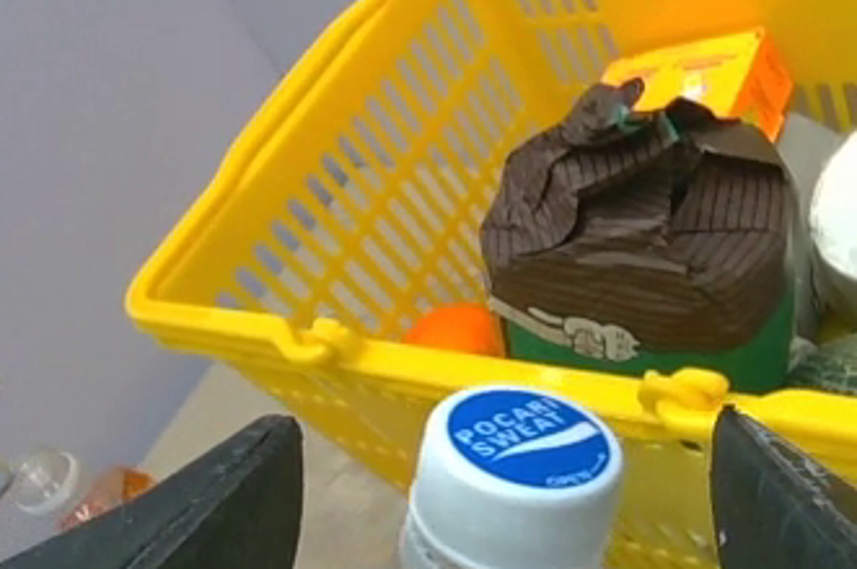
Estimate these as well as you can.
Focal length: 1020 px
1. If the brown packet at pixel (638, 234) were dragged vertically to the bottom of the photo, would the bottom-right quarter contain it?
yes
2. Cutting away the image from the bottom up, is the blue-faced cap at pixel (526, 435) gone before the brown packet at pixel (638, 234)?
yes
3. If the picture were mirrored top-to-bottom, would the blue-faced cap at pixel (526, 435) then sit nearer the top edge than the brown packet at pixel (638, 234)?
yes
4. To slide the brown packet at pixel (638, 234) away from the centre of the photo, which side of it should you push on, left or right?
left
